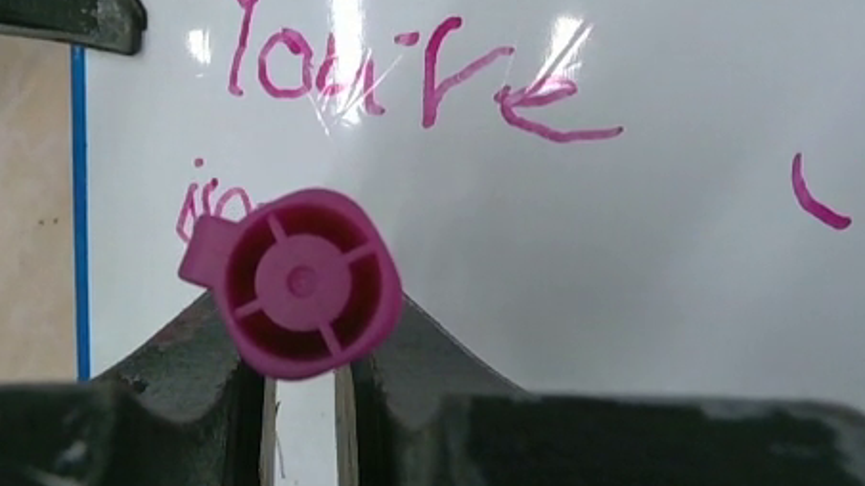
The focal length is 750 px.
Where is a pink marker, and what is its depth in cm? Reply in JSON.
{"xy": [301, 276], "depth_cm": 7.3}
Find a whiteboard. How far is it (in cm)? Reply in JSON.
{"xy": [615, 73], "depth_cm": 15.6}
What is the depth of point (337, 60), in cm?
18.8
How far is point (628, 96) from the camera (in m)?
0.15
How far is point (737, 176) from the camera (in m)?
0.15
